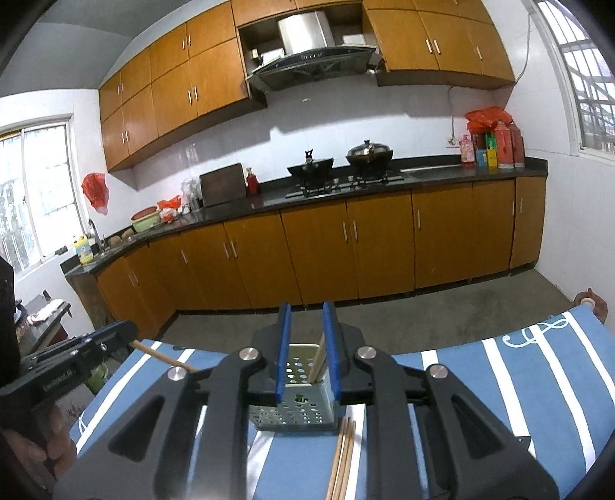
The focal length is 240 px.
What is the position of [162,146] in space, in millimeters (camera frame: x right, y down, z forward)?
(-1304, -946, 1698)

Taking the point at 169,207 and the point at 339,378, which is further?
the point at 169,207

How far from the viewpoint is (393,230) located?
1.286 m

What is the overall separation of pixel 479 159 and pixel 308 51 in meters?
1.430

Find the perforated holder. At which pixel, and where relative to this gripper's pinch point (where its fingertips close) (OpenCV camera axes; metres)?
(296, 414), offset (-0.014, 0.174, 0.123)

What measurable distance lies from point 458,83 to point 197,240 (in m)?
2.307

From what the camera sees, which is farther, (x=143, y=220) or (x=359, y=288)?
(x=143, y=220)

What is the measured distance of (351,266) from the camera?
141.3cm

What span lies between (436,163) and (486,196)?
585 millimetres

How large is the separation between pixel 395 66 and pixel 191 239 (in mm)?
1768

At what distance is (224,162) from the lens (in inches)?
71.15

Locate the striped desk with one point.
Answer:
(500, 385)

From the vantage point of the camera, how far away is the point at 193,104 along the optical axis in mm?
1299

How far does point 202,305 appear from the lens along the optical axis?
1714 millimetres

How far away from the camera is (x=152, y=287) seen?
1.550 meters

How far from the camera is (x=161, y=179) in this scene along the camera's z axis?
1.938 m

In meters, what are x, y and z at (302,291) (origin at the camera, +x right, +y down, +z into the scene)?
(-0.027, 0.267, 1.532)

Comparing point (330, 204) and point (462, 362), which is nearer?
point (462, 362)

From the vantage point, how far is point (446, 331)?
109.7 cm
